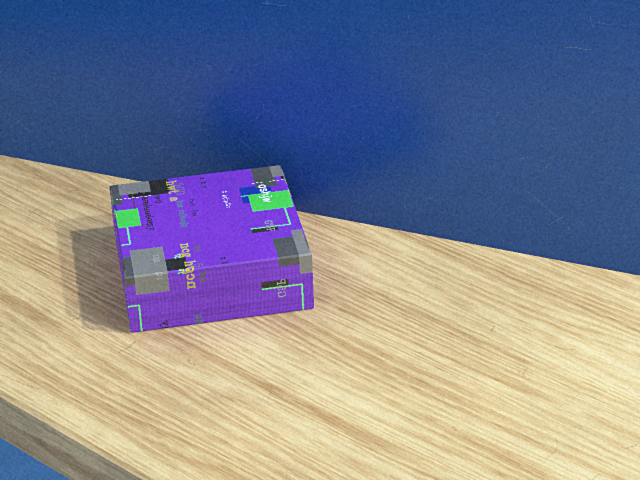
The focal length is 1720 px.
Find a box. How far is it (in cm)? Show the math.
Position in the image: (210, 248)
Edges: (119, 259), (304, 235)
Apparent size = √((304 − 119)² + (259 − 235)²) = 187 px
Real size ≈ 8.9 cm
Depth = focal length × real size ÷ apparent size = 1720 × 8.9 ÷ 187 = 81.9 cm
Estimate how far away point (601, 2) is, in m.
0.786
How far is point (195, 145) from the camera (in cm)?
92.0
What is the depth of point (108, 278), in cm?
86.5
